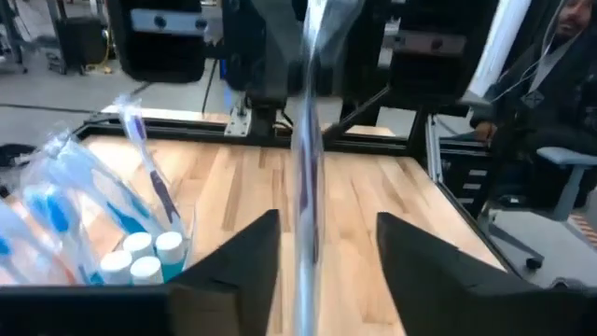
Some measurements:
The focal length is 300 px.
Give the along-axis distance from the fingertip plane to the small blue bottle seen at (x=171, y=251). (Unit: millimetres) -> In the pointing direction, the distance still to close between the jaws and the small blue bottle seen at (x=171, y=251) is 136 millimetres.
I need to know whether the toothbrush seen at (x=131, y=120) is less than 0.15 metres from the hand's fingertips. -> No
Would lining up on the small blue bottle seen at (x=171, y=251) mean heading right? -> No
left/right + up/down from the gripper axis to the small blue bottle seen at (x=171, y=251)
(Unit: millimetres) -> Aligning the claw with the small blue bottle seen at (x=171, y=251) in the tool frame takes 129 millimetres left and 108 millimetres down.
